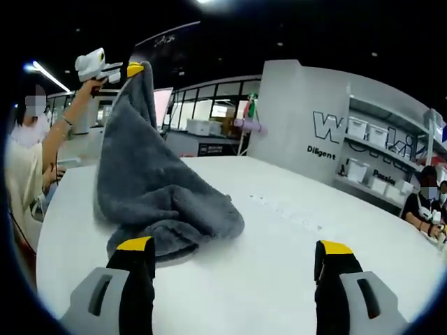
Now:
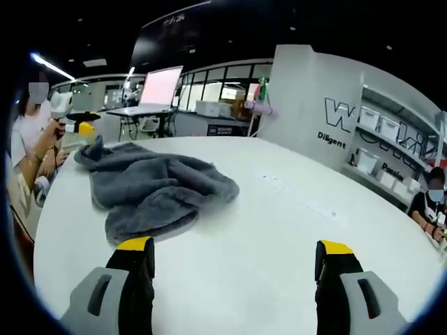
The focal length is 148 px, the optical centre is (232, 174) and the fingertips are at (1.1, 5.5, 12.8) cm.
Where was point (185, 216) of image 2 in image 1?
[182, 249]
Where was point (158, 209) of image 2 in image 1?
[158, 239]
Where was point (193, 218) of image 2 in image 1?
[192, 251]
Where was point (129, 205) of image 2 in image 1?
[130, 230]
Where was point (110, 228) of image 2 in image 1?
[111, 249]
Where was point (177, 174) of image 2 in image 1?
[180, 207]
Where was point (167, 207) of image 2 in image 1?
[167, 239]
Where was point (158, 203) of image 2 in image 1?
[158, 234]
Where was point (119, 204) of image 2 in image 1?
[120, 228]
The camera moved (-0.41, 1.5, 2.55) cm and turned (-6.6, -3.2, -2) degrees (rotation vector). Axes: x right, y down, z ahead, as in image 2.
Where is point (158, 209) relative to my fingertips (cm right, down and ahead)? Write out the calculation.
In image 1: (158, 239)
Lens distortion: too large to triangulate
Estimated depth: about 18.7 cm
Right of the camera: about -10.3 cm
Down from the camera: about 4.9 cm
From the fingertips = (right, down, depth) - fingertips = (-10.3, 4.9, 18.7) - (1.1, 5.5, 12.8) = (-11.4, -0.6, 5.9) cm
Between the fingers? no
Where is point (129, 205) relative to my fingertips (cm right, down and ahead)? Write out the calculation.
In image 1: (130, 230)
Lens distortion: too large to triangulate
Estimated depth: about 18.4 cm
Right of the camera: about -15.7 cm
Down from the camera: about 4.8 cm
From the fingertips = (right, down, depth) - fingertips = (-15.7, 4.8, 18.4) - (1.1, 5.5, 12.8) = (-16.8, -0.7, 5.6) cm
Between the fingers? no
